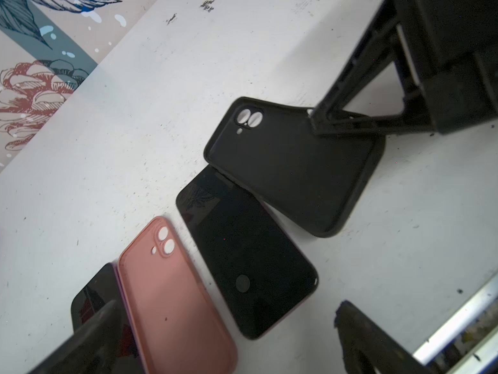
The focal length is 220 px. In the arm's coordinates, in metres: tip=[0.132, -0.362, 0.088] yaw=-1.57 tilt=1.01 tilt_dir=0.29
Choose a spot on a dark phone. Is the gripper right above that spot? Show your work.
Dark phone: at (265, 277)
Spot straight below the gripper: (270, 311)
Error right in the image ≈ -0.002 m
Error up in the image ≈ 0.022 m
Image right, in the arm's axes = (cos(yaw), sin(yaw)) = (cos(-1.57), sin(-1.57)) = (0.001, -1.000)
Image up, in the arm's axes = (-sin(yaw), cos(yaw)) = (1.000, 0.001)
Move = error right * image right + error up * image up = -0.002 * (0.001, -1.000) + 0.022 * (1.000, 0.001) = (0.022, 0.002) m
Goal = tip + move = (0.132, -0.362) + (0.022, 0.002) = (0.154, -0.360) m
Distance to move = sqrt(0.022^2 + 0.002^2) = 0.022 m
Lined up (within 0.02 m)? 0.022 >= 0.02, so no
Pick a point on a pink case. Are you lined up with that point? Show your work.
Pink case: at (186, 344)
Spot straight below the gripper: (270, 311)
Error right in the image ≈ -0.074 m
Error up in the image ≈ -0.022 m
Image right, in the arm's axes = (cos(yaw), sin(yaw)) = (cos(-1.57), sin(-1.57)) = (0.001, -1.000)
Image up, in the arm's axes = (-sin(yaw), cos(yaw)) = (1.000, 0.001)
Move = error right * image right + error up * image up = -0.074 * (0.001, -1.000) + (-0.022) * (1.000, 0.001) = (-0.022, 0.074) m
Goal = tip + move = (0.132, -0.362) + (-0.022, 0.074) = (0.110, -0.288) m
Distance to move = sqrt((-0.022)^2 + 0.074^2) = 0.077 m
Lined up (within 0.02 m)? 0.077 >= 0.02, so no
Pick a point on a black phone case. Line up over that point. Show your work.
Black phone case: at (308, 173)
Spot straight below the gripper: (270, 311)
Error right in the image ≈ 0.044 m
Error up in the image ≈ 0.086 m
Image right, in the arm's axes = (cos(yaw), sin(yaw)) = (cos(-1.57), sin(-1.57)) = (0.001, -1.000)
Image up, in the arm's axes = (-sin(yaw), cos(yaw)) = (1.000, 0.001)
Move = error right * image right + error up * image up = 0.044 * (0.001, -1.000) + 0.086 * (1.000, 0.001) = (0.086, -0.044) m
Goal = tip + move = (0.132, -0.362) + (0.086, -0.044) = (0.218, -0.406) m
Distance to move = sqrt(0.086^2 + (-0.044)^2) = 0.097 m
Lined up before moving (within 0.02 m)? 0.097 >= 0.02, so no
